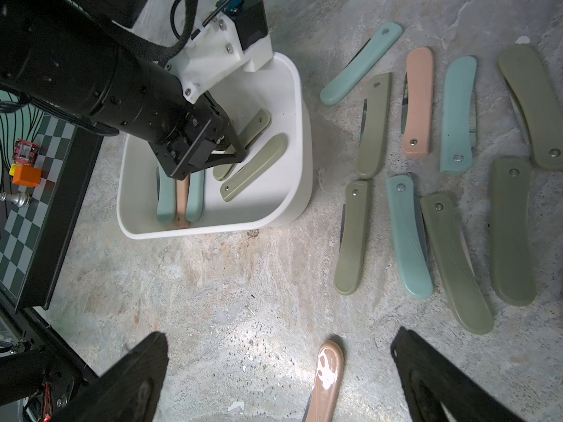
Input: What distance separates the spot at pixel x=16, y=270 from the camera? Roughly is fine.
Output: Around 0.42 m.
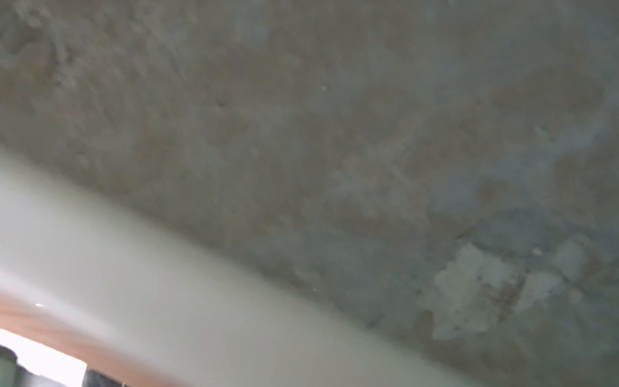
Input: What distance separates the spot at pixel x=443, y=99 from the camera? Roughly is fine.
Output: Around 0.10 m.
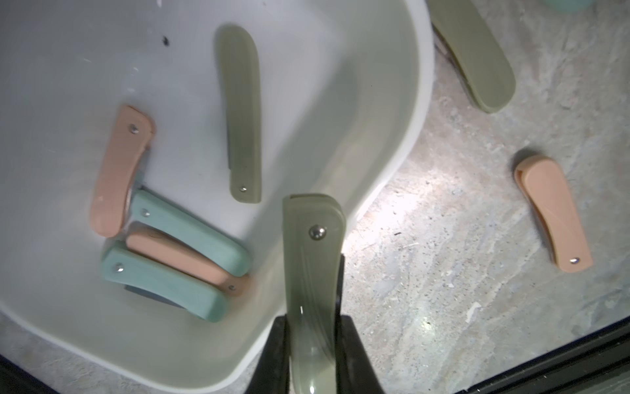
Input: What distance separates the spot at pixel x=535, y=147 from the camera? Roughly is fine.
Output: Around 0.15 m.
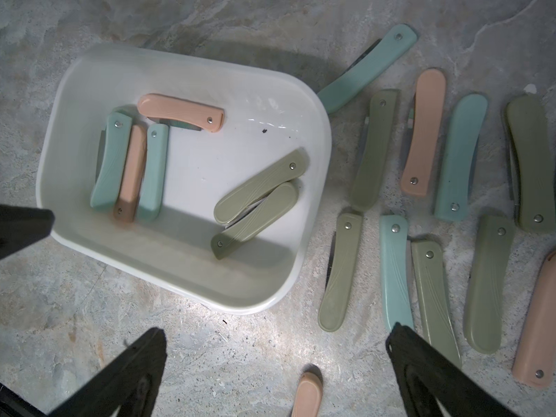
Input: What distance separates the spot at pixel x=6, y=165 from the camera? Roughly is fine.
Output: Around 0.29 m.
